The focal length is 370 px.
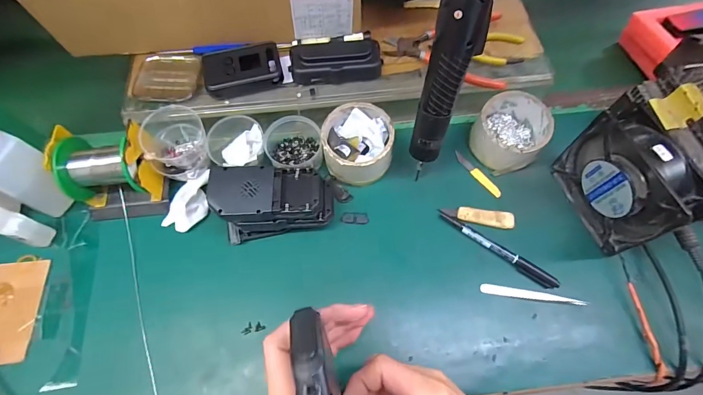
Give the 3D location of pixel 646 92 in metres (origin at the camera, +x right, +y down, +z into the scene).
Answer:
(0.318, -0.114, 0.393)

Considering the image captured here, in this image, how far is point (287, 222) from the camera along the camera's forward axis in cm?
39.8

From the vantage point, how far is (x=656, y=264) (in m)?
0.394

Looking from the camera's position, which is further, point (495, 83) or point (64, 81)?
point (64, 81)

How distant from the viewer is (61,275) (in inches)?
16.31

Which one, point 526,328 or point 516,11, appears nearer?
point 526,328

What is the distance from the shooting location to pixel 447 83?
0.339 m

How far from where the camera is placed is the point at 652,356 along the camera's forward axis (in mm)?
368

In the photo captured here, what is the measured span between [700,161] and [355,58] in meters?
0.365

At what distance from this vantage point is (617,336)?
1.255ft

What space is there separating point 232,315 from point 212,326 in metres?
0.022

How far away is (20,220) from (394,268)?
0.390 metres

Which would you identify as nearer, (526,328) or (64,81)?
(526,328)

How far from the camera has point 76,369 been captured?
375mm

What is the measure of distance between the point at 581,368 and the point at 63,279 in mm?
547

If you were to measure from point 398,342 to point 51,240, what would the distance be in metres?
0.400

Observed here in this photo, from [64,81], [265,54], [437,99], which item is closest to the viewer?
[437,99]

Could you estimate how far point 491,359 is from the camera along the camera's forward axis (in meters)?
0.372

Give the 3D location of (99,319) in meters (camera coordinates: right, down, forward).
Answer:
(-0.259, 0.125, 0.394)

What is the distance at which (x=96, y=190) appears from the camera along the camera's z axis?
1.429 ft

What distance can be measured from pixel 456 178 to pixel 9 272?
50.6cm

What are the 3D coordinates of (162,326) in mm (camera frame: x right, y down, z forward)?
(-193, 132, 393)

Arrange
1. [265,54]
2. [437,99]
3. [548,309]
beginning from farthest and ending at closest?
1. [265,54]
2. [548,309]
3. [437,99]
